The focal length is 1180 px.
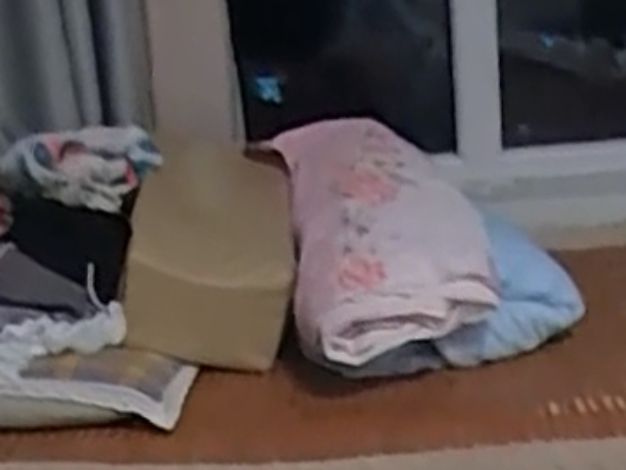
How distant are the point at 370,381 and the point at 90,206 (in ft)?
1.439

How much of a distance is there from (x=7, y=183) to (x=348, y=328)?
1.712 ft

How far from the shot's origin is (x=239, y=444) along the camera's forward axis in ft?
4.657

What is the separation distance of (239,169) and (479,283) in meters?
0.528

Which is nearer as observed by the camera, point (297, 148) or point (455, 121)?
point (297, 148)

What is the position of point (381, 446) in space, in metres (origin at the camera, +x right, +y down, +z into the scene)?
(0.078, 0.240, 1.338)

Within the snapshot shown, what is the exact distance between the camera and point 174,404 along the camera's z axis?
1.382m

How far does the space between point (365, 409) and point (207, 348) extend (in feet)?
0.698

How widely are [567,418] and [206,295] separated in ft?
1.505

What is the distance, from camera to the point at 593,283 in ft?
5.355

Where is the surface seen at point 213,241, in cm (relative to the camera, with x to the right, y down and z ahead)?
(-12.8, 0.8, 152.4)

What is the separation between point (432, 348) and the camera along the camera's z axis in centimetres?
145.4

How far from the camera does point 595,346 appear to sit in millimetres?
1423

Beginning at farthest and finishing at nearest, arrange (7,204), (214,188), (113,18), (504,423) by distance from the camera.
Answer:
(113,18)
(214,188)
(7,204)
(504,423)

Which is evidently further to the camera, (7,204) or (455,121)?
(455,121)

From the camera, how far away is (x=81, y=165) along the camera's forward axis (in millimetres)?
1590

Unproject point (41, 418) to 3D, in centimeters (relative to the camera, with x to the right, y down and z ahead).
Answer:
(-31.6, 21.3, 139.1)

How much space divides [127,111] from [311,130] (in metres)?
0.306

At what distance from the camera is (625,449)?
1.276m

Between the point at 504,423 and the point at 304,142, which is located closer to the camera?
the point at 504,423

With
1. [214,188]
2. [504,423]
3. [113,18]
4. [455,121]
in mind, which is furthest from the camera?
[455,121]

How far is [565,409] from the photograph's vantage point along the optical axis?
135.1 cm

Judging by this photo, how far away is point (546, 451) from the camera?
1284 millimetres
